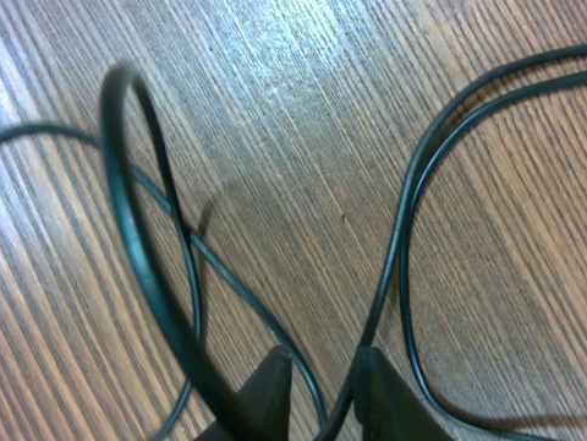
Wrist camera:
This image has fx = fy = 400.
(1) 10 cm — is the surface at x=500, y=250 closer than that to the camera? Answer in JSON.
Solution: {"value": false}
(2) Need depth of the surface at x=360, y=312 from the camera. (in cm) Answer in JSON.
Solution: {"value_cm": 14.6}
(3) depth from camera for the surface at x=472, y=28
(in cm) Answer in JSON.
Solution: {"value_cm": 13.6}
(4) How far away does the surface at x=513, y=271 sit from the point where this was shot? (in cm) Answer in JSON.
Solution: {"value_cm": 13.6}
(5) Compute the depth of the surface at x=433, y=148 in camera coordinates. (in cm) Answer in JSON.
Solution: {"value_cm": 13.9}
(6) If you stretched a string from the surface at x=513, y=271 straight to the surface at x=360, y=312, how long would it be? (in cm) Answer in JSON.
Solution: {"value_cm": 5.7}
